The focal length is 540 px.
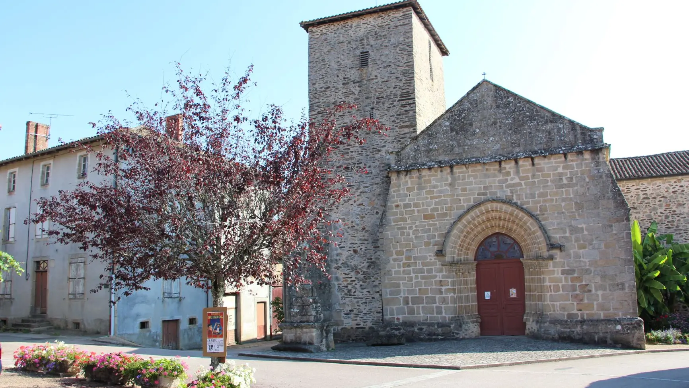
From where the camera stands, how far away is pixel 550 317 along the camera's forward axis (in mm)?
13320

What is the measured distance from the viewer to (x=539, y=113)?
14258 millimetres

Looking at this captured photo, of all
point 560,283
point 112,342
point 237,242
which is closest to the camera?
point 237,242

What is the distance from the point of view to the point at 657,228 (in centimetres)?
1923

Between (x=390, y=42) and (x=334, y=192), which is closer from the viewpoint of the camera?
(x=334, y=192)

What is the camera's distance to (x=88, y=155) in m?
19.1

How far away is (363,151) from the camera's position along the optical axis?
16969 mm

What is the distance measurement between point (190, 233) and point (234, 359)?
5580 mm

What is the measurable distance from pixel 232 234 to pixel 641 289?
1237 centimetres

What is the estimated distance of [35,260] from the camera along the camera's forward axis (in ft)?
65.8

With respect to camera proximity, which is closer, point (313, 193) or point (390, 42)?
point (313, 193)

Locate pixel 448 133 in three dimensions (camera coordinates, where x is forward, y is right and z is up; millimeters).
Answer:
(15047, 2925, 1706)

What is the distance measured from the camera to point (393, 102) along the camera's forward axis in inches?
674

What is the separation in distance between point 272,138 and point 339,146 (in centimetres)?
833

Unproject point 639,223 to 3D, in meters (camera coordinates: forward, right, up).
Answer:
(19.50, 10.73, -1.07)

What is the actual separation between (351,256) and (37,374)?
901 centimetres

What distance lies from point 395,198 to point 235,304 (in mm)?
10770

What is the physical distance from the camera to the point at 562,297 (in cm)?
1328

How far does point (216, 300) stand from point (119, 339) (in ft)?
32.1

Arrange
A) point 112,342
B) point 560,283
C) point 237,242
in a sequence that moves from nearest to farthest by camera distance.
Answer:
point 237,242, point 560,283, point 112,342

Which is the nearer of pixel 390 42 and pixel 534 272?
pixel 534 272

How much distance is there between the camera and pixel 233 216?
836cm

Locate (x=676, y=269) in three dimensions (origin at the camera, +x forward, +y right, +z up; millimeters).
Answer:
(16188, 10040, -2268)
